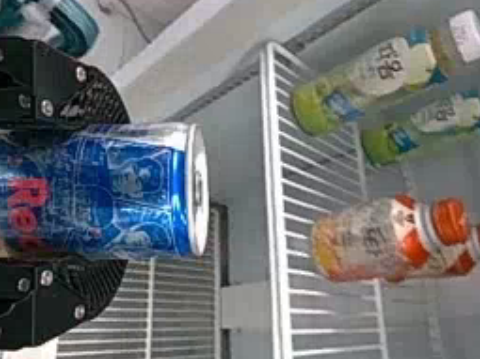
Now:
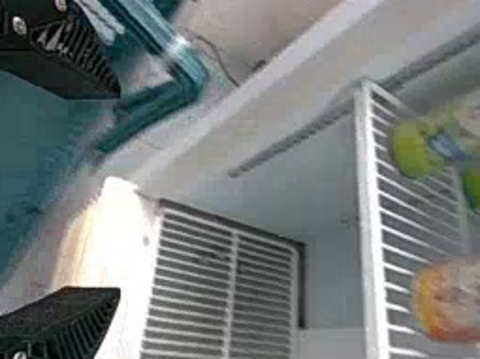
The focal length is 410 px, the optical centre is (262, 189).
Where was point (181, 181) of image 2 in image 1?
hidden
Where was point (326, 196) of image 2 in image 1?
[242, 157]
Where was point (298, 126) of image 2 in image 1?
[208, 88]
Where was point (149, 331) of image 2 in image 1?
hidden
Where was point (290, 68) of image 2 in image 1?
[195, 28]
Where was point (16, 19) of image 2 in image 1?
moved
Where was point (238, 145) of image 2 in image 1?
[149, 107]
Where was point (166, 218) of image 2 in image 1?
hidden
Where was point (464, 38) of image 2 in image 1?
[356, 2]
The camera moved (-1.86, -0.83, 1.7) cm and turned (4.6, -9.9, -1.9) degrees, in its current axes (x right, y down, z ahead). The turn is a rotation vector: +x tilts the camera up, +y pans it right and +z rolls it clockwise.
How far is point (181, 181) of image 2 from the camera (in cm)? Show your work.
Match in image 1: hidden, so can't triangulate
Estimated depth ~ 67.0 cm
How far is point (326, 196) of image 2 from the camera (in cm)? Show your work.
Match in image 1: (242, 157)
Lens distortion: small
With the camera's turn undone = (242, 157) rotated by (-4.6, 9.9, 1.9) degrees = (314, 190)
Disparity in x = 314 - 326 = -12 px
Pixels from centre = 314 - 262 = 52 px
Depth = (focal length * move right - pixels from centre * move ahead) / disparity = (410 * (-1.86) - 52 * 1.7) / (-12) = (-762.6 - 88.4) / (-12) = -851 / (-12) = 70.9 cm
